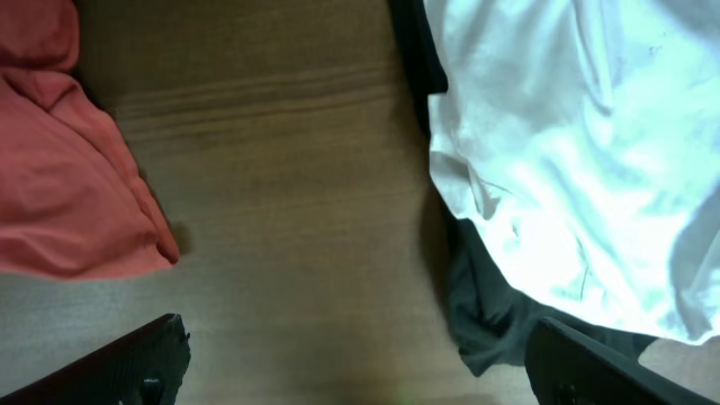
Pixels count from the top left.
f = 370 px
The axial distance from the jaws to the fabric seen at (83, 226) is 8.0 in.
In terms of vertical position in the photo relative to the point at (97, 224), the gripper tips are further down.
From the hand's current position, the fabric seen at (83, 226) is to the left.
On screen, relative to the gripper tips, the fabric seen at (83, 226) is higher.
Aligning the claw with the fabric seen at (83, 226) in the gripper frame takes 9.4 in left and 3.1 in down.
